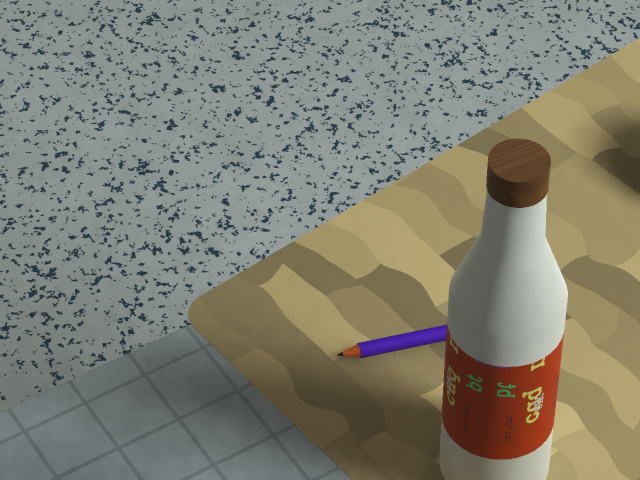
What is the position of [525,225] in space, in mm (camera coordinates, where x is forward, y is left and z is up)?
(1123, -99, 7)

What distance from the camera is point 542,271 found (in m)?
1.148

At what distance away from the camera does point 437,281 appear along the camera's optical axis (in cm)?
137.1

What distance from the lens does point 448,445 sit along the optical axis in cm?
124.6

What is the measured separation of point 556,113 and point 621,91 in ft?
0.155

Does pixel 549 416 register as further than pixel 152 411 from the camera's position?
No

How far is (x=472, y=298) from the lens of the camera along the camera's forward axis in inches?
45.60

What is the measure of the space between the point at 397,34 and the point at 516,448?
152.3cm

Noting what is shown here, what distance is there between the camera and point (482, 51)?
2.686 meters

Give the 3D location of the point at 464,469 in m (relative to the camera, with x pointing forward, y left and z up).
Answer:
(1.245, -0.077, -0.122)

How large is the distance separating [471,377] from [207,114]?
1453 millimetres

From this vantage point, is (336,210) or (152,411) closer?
(152,411)

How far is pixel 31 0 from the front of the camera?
2749 mm

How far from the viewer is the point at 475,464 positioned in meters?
1.237

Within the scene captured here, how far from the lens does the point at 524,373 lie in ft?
3.872

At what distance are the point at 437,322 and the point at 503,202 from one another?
24.5cm

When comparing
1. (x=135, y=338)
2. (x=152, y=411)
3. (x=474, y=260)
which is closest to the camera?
(x=474, y=260)
